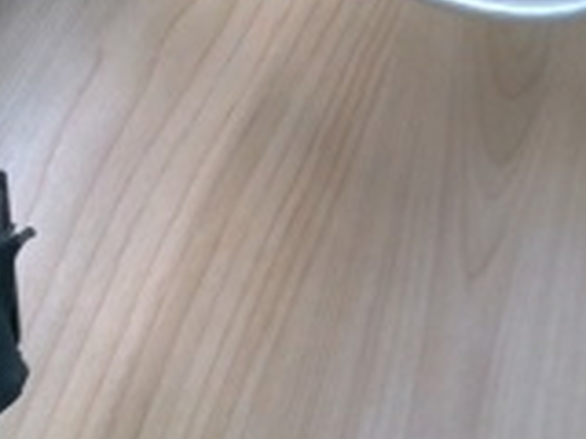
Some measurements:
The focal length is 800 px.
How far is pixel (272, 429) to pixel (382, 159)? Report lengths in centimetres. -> 9.3 centimetres
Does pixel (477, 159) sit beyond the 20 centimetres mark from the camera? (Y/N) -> Y
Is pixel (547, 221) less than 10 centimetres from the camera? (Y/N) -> N
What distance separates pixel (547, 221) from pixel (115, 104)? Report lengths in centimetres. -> 14.1 centimetres
